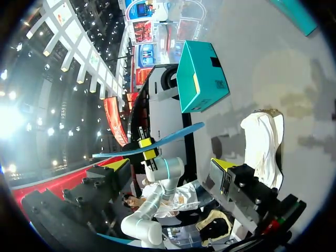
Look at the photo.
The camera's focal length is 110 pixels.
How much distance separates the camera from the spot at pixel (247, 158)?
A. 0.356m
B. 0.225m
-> B.
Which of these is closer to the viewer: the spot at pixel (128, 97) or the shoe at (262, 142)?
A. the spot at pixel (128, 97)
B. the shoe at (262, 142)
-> B.
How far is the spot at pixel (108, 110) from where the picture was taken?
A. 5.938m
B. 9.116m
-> A.
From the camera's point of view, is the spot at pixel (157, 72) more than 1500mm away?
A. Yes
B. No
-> A.
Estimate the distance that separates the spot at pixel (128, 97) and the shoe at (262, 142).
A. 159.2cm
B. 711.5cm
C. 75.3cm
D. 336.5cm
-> B.
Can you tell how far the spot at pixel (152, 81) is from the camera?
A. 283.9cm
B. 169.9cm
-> A.
